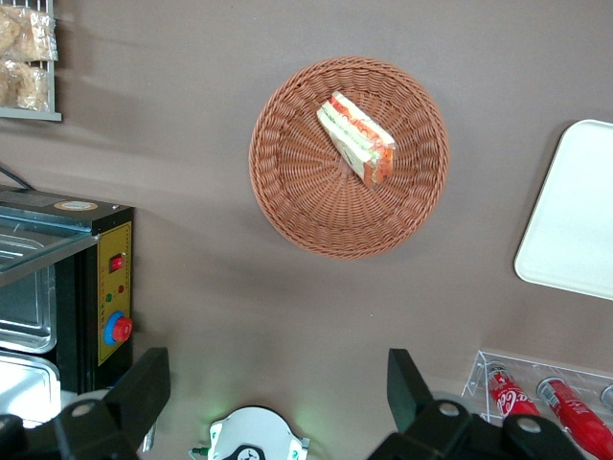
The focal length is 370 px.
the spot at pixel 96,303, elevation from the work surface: 11.6cm
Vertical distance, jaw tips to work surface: 47.2cm
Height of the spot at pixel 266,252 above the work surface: 0.0cm
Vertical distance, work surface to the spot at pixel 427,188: 3.6cm
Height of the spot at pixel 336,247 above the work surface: 4.8cm
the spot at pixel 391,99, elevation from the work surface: 2.0cm
